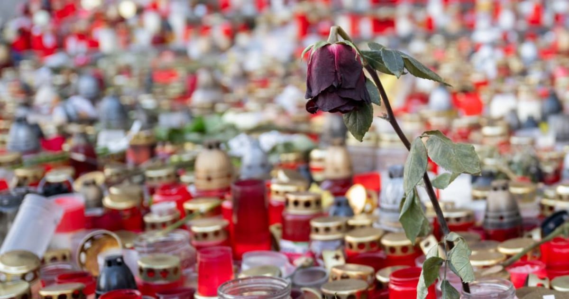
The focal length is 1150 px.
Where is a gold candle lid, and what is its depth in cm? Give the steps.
Position in the image: (261, 271)
Opposite edges: (239, 273), (279, 270)
Apparent size = √((279 − 239)² + (273 − 270)²) = 40 px
Real size ≈ 5.3 cm
Depth = focal length × real size / apparent size = 1150 × 5.3 / 40 = 152.4 cm
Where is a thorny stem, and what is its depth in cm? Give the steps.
Position in the image: (407, 145)
Opposite edges: (342, 36), (469, 291)
Apparent size = √((469 − 342)² + (291 − 36)²) = 285 px
Real size ≈ 29.8 cm
Depth = focal length × real size / apparent size = 1150 × 29.8 / 285 = 120.2 cm
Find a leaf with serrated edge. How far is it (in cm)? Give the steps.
Position in the image: (415, 165)
Opposite edges: (408, 193), (420, 137)
Apparent size = √((420 − 408)² + (193 − 137)²) = 57 px
Real size ≈ 5.8 cm
Depth = focal length × real size / apparent size = 1150 × 5.8 / 57 = 117.0 cm
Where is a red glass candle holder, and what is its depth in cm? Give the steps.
Position in the image: (249, 217)
Opposite edges: (249, 180), (250, 250)
Apparent size = √((250 − 249)² + (250 − 180)²) = 70 px
Real size ≈ 10.6 cm
Depth = focal length × real size / apparent size = 1150 × 10.6 / 70 = 174.1 cm
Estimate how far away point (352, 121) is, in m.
1.18
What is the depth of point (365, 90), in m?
1.17
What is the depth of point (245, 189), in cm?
174.2
